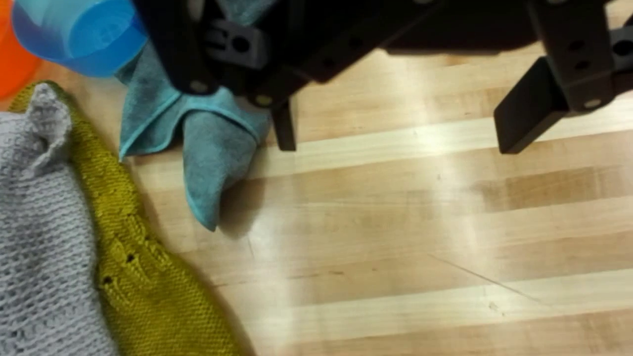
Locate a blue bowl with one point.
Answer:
(101, 37)

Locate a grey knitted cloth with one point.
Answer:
[44,238]

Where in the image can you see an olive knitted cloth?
[153, 291]

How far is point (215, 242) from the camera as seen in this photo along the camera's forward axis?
223mm

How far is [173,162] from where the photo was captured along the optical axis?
231 millimetres

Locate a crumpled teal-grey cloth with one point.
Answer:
(217, 143)

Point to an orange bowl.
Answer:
(14, 60)

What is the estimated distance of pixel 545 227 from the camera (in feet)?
0.68

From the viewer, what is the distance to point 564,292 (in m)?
0.20
